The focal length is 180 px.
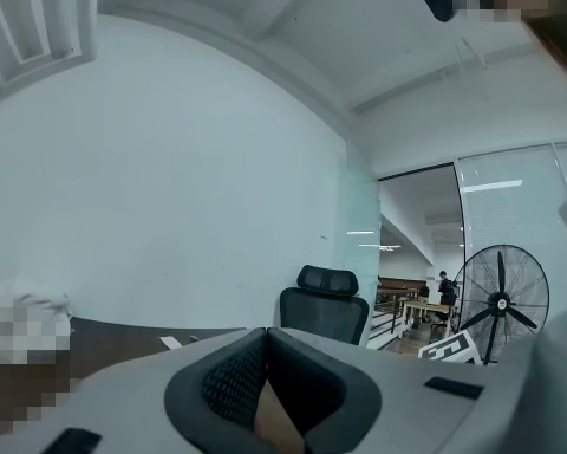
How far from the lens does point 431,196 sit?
3965 millimetres

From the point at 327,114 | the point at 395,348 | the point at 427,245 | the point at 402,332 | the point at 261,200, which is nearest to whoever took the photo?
the point at 261,200

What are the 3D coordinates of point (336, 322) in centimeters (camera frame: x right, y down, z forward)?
(33.8, 58.8, 101.2)

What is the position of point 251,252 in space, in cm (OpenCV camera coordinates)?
(-18.9, 14.8, 102.2)

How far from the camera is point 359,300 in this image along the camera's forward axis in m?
1.041

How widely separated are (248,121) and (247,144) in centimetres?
19.0

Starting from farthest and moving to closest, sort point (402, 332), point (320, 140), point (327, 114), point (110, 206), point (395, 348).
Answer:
point (402, 332) → point (395, 348) → point (327, 114) → point (320, 140) → point (110, 206)

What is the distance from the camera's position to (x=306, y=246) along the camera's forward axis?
4.363 feet

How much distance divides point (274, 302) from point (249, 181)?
2.569 ft

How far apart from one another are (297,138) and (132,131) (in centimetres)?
114.2

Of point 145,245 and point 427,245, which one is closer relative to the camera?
point 145,245

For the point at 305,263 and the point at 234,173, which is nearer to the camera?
the point at 234,173

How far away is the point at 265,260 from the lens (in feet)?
3.547

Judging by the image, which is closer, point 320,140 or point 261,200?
point 261,200

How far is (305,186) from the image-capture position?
4.561 ft

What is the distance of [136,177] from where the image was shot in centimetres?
66.8

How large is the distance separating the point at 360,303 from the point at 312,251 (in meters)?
0.518

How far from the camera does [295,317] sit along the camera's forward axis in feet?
3.397

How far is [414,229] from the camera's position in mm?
4118

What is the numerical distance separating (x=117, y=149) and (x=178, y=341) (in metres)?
0.925

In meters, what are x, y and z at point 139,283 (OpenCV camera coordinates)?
(-0.640, 0.243, 0.630)

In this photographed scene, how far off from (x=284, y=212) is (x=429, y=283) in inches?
233.87

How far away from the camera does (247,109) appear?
43.91 inches
